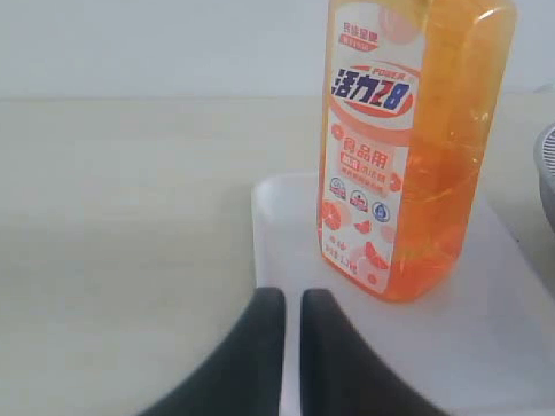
> What is the depth value of the white tray located at x=510, y=350? I need it in millimetres. Tell me briefly.
346 millimetres.
> What's the range from the camera to point x=223, y=41? I need it in millimetres. Tell me briefly.
Approximately 631 millimetres.
> What's the depth to the orange soap bottle located at x=413, y=132? I need it in millimetres. Tell me briefly.
302 millimetres from the camera.
> which one is more distant point x=331, y=348 or point x=61, y=324
Tell me briefly.
Point x=61, y=324 sits farther back.
> I want the one farther from the camera, point x=95, y=187 or point x=267, y=340. Tell me briefly.
Point x=95, y=187 is deeper.
